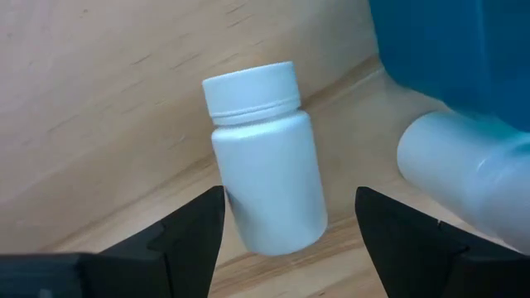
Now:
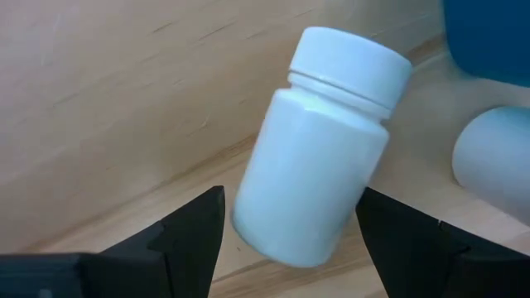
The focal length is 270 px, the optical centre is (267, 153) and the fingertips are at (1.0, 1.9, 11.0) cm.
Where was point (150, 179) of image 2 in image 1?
[142, 185]
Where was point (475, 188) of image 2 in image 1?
[416, 181]
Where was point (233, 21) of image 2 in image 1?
[201, 51]
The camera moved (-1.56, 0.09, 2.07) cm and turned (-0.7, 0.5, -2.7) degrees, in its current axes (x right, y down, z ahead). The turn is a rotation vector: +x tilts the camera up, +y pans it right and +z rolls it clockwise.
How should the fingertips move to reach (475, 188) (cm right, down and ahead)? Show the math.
Match in image 1: (416, 181)
Lens distortion: small
Corrected for the turn = (416, 181) rotated by (0.7, -0.5, 2.7) degrees = (411, 184)
Parallax in x = 411 - 475 = -64 px
Pixels from centre = 411 - 267 = 144 px
Depth = (focal length * move right - pixels from centre * move ahead) / parallax = (270 * (-1.56) - 144 * 2.07) / (-64) = (-421.2 - 298.08) / (-64) = -719.28 / (-64) = 11.2 cm
Right of the camera ~ 8.8 cm
Down from the camera ~ 1.5 cm
Offset = (right, down, depth) - fingertips = (8.8, 1.5, 11.2) - (1.0, 1.9, 11.0) = (7.8, -0.4, 0.2) cm
Would closing now pinch that exact spot? no
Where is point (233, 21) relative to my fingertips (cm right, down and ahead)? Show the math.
Match in image 1: (201, 51)
Lens distortion: small
Corrected for the turn = (201, 51) rotated by (0.7, -0.5, 2.7) degrees = (203, 44)
Parallax in x = 203 - 233 = -30 px
Pixels from centre = 203 - 267 = -64 px
Depth = (focal length * move right - pixels from centre * move ahead) / parallax = (270 * (-1.56) - (-64) * 2.07) / (-30) = (-421.2 - (-132.48)) / (-30) = -288.72 / (-30) = 9.6 cm
Right of the camera = (x - centre x) * depth / focal length = (233 - 267) * 9.6 / 270 = -1.2 cm
Down from the camera = (y - centre y) * depth / focal length = (21 - 153) * 9.6 / 270 = -4.7 cm
Offset = (right, down, depth) - fingertips = (-1.2, -4.7, 9.6) - (1.0, 1.9, 11.0) = (-2.2, -6.6, -1.4) cm
Would closing now pinch that exact spot? no
